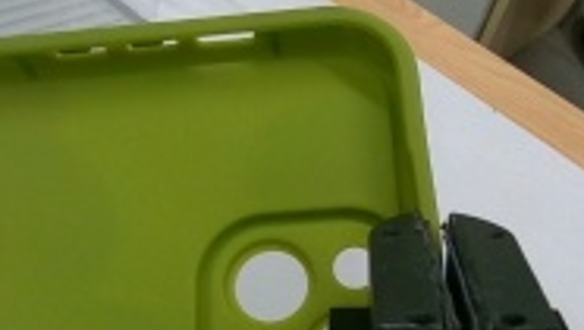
Is the separation between pixel (315, 99) and the camera under 0.08 m? No
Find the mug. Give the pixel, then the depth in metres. Not in view
For pixel (547, 158) and pixel (111, 177), which is farther from the camera? Pixel (547, 158)
